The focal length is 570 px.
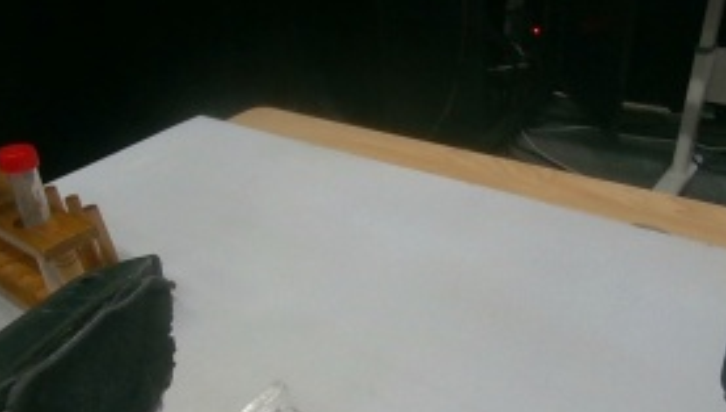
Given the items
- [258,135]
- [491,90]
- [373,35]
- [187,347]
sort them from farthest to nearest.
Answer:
[491,90], [373,35], [258,135], [187,347]

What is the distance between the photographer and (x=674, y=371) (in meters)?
0.31

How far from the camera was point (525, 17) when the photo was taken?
2071mm

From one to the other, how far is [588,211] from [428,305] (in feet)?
0.66

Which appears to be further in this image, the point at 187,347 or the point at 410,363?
the point at 187,347

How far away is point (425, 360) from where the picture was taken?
33.9 cm

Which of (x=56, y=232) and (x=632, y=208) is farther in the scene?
(x=632, y=208)

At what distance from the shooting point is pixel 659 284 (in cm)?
37.5

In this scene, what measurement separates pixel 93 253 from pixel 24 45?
91.3 centimetres

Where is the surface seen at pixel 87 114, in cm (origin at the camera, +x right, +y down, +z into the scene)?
(-59.3, -19.6, 127.0)

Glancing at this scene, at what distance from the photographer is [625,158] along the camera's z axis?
182.1 cm

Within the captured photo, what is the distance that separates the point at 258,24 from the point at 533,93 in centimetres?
102.4

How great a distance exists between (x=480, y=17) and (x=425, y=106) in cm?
28.9

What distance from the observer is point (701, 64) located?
4.910 feet

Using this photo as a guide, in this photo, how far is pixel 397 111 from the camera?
1756 millimetres

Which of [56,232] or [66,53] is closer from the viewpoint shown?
[56,232]

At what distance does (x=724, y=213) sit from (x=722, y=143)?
5.286 feet

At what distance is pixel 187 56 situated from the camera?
1.45 metres

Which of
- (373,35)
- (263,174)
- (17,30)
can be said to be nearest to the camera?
(263,174)

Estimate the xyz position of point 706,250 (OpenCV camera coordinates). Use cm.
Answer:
(25.0, 3.2, 40.1)

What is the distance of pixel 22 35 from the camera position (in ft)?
3.71

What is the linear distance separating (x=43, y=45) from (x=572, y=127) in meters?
1.66

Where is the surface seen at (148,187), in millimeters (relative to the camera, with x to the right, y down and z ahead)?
(-217, -18, 588)
